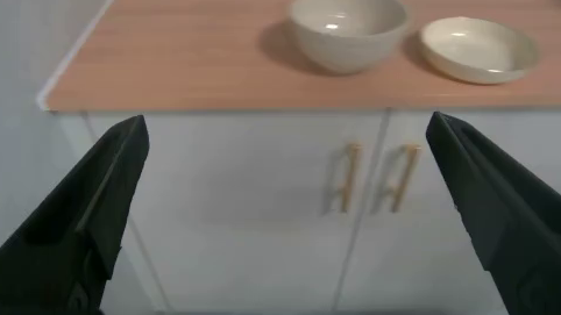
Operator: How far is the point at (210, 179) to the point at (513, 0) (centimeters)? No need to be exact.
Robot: 59 cm
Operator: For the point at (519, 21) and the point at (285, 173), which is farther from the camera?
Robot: The point at (519, 21)
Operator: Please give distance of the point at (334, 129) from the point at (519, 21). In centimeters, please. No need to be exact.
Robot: 39 cm
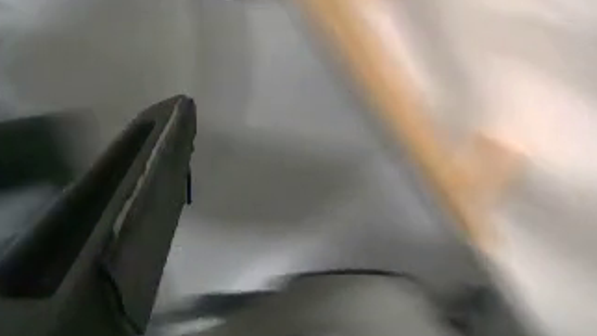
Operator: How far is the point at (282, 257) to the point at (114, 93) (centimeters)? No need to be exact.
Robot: 37 cm
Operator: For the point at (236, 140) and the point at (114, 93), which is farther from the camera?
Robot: The point at (236, 140)
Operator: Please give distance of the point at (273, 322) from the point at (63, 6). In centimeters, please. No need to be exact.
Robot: 39 cm
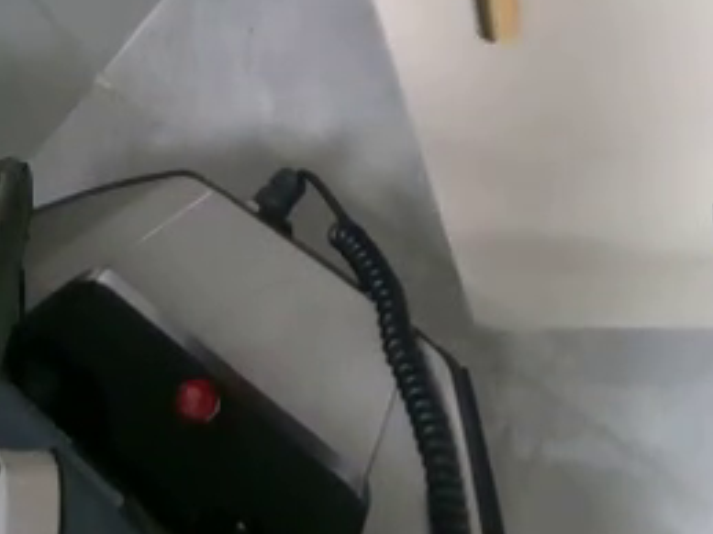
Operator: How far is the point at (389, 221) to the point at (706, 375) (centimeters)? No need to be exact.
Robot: 29 cm
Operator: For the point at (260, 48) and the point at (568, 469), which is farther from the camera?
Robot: The point at (260, 48)
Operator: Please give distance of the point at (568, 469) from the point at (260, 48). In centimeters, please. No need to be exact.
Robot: 49 cm
